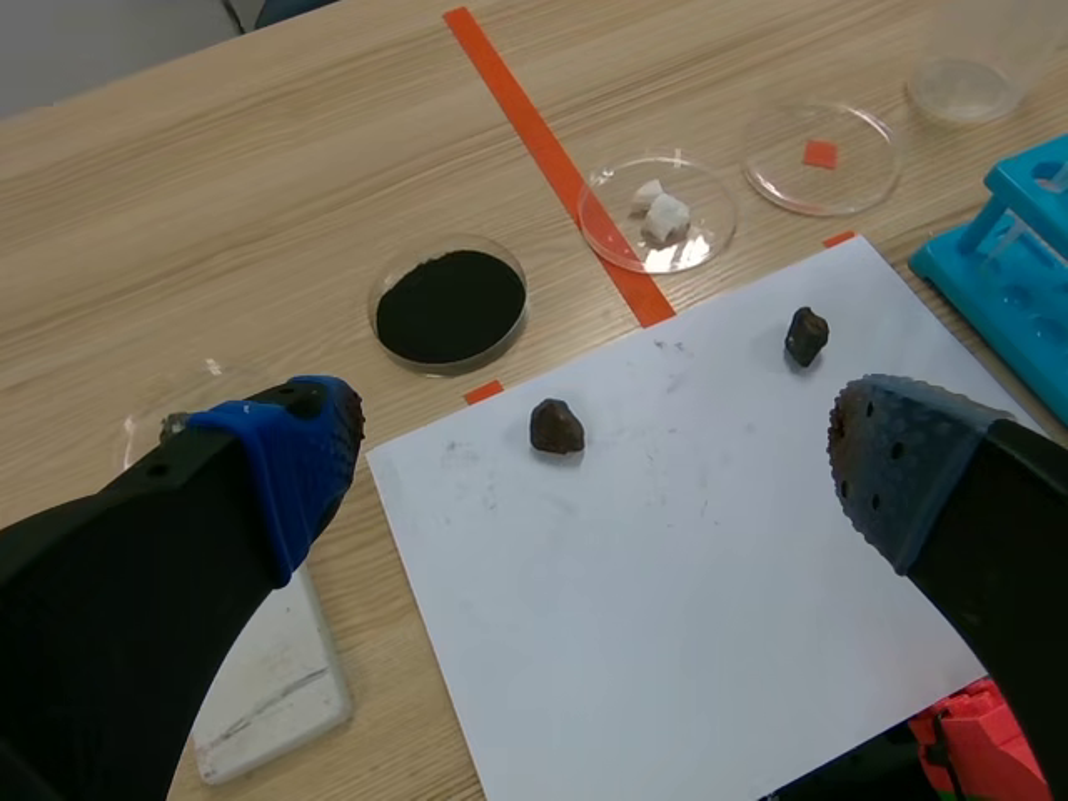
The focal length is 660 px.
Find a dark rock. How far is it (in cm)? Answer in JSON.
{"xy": [558, 433], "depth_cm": 31.4}
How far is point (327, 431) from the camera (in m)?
0.106
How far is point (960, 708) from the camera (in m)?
0.248
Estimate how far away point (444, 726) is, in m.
0.273
